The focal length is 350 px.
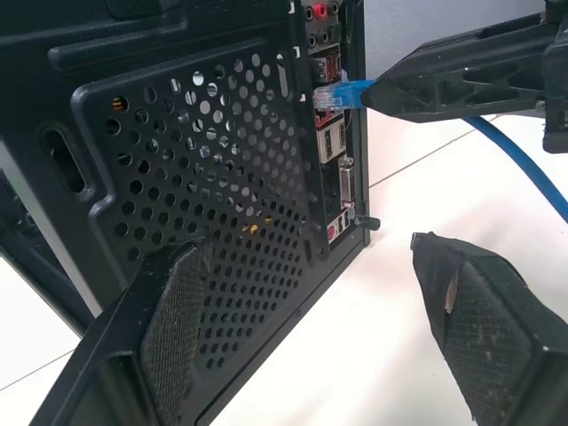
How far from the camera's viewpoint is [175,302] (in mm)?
73

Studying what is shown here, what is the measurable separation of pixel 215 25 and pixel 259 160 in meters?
0.058

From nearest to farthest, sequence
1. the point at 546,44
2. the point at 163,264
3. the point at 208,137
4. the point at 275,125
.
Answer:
the point at 163,264, the point at 546,44, the point at 208,137, the point at 275,125

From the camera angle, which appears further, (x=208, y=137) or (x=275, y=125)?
(x=275, y=125)

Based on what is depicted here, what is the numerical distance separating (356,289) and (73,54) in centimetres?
20.8

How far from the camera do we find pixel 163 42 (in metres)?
0.114

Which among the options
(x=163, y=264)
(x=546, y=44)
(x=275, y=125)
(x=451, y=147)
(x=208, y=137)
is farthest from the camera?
(x=451, y=147)

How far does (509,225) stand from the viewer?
0.888ft

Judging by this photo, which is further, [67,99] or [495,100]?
[495,100]

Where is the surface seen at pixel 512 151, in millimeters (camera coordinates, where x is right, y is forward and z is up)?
(101, 152, 28)

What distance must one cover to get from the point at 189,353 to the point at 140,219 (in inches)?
2.28

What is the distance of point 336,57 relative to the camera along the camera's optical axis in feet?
0.638

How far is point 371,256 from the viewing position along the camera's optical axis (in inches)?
10.65

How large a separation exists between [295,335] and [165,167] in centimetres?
13.9

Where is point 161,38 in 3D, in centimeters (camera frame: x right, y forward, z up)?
(-4.0, 11.3, 5.8)

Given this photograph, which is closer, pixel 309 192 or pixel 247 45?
pixel 247 45

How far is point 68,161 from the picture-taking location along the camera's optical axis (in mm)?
106

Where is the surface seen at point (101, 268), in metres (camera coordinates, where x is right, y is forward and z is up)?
(-0.060, 0.115, -0.018)

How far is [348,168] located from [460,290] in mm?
160

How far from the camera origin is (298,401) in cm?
18.4

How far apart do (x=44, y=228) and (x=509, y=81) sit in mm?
157

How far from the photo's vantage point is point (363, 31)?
0.206m

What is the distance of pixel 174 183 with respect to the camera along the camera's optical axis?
131 millimetres
